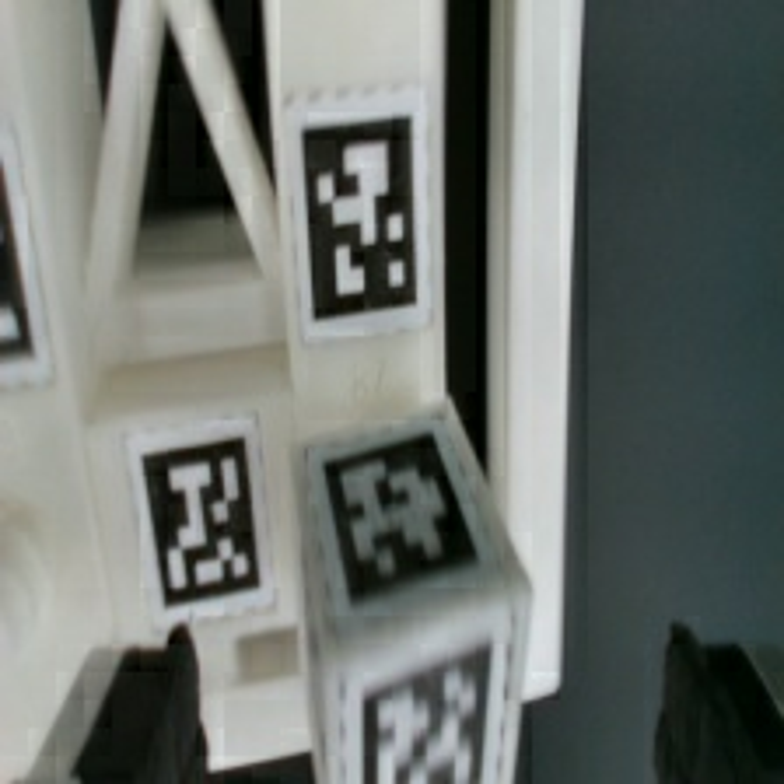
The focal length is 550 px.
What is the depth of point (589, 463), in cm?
22.8
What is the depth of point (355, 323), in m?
0.107
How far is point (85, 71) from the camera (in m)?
0.112
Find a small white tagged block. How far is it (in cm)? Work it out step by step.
Pixel: (418, 596)
Opposite edges: (305, 602), (525, 594)
Span in pixels = sqrt((525 - 305)**2 + (602 - 594)**2) = 220 px
Physical span ~ 3.3 cm
Depth = focal length * physical span / span in pixels = 550 * 3.3 / 220 = 8.2 cm
